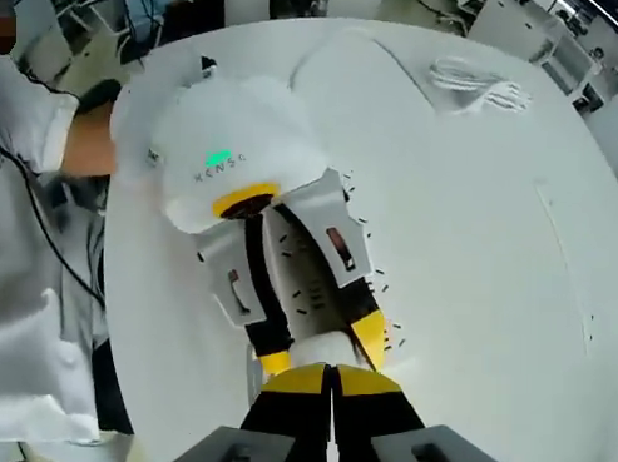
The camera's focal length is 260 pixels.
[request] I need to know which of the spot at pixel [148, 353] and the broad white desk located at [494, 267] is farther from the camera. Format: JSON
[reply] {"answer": "broad white desk located at [494, 267]"}
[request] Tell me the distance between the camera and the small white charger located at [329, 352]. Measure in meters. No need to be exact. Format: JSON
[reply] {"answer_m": 0.14}
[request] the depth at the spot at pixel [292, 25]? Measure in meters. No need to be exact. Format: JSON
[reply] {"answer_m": 0.40}
